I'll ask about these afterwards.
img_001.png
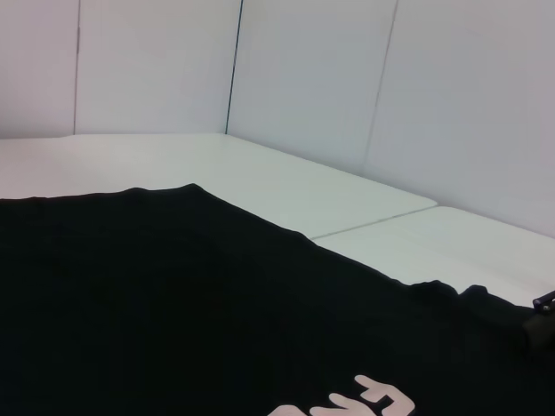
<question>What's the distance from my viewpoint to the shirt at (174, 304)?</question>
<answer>The camera is separated from the shirt at (174, 304) by 44.9 cm.</answer>
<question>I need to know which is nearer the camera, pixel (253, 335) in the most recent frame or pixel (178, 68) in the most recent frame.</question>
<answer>Comparing pixel (253, 335) in the most recent frame with pixel (178, 68) in the most recent frame, the nearer to the camera is pixel (253, 335) in the most recent frame.</answer>
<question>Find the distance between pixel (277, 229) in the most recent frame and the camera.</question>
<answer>From where the picture was taken, pixel (277, 229) in the most recent frame is about 64.7 cm away.</answer>
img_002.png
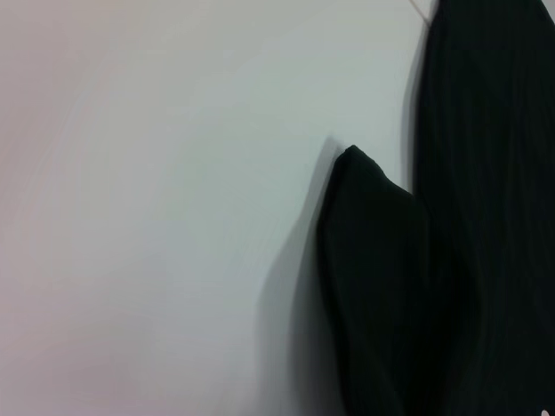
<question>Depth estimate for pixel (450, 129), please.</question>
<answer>Pixel (450, 129) has a depth from the camera of 33.8 cm.</answer>
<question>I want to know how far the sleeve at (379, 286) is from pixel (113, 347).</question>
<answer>The estimated distance from pixel (113, 347) to the sleeve at (379, 286) is 13.3 cm.</answer>
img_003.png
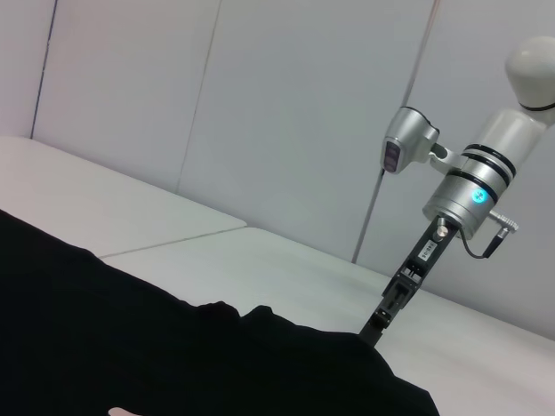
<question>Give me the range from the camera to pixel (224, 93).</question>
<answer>Pixel (224, 93) is at a depth of 94.2 cm.</answer>
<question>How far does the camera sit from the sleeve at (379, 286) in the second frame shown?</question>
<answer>Relative to the camera, the sleeve at (379, 286) in the second frame shown sits at a depth of 24.8 cm.</answer>
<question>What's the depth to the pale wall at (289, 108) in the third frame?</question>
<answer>From where the picture was taken, the pale wall at (289, 108) in the third frame is about 89.9 cm away.</answer>
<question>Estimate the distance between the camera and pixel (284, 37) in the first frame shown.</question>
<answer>From the look of it, pixel (284, 37) in the first frame shown is 108.9 cm from the camera.</answer>
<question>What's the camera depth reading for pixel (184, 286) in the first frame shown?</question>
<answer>The camera sees pixel (184, 286) in the first frame shown at a depth of 48.2 cm.</answer>
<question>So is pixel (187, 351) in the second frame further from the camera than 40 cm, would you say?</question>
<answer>No</answer>
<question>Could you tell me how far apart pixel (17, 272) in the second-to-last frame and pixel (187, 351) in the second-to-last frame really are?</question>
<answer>The distance separating pixel (17, 272) in the second-to-last frame and pixel (187, 351) in the second-to-last frame is roughly 5.6 cm.</answer>
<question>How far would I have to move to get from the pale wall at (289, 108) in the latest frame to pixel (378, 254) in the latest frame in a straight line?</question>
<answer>The estimated distance from pixel (378, 254) in the latest frame to the pale wall at (289, 108) in the latest frame is 28.1 cm.</answer>
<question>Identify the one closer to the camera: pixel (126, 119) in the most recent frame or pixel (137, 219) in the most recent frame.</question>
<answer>Looking at pixel (126, 119) in the most recent frame and pixel (137, 219) in the most recent frame, the camera sits closer to pixel (137, 219) in the most recent frame.</answer>
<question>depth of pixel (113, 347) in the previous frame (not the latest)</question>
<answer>Seen from the camera, pixel (113, 347) in the previous frame (not the latest) lies at a depth of 15.2 cm.</answer>
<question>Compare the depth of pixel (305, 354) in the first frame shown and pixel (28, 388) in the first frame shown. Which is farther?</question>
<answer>Of pixel (305, 354) in the first frame shown and pixel (28, 388) in the first frame shown, the one farther from the camera is pixel (305, 354) in the first frame shown.</answer>
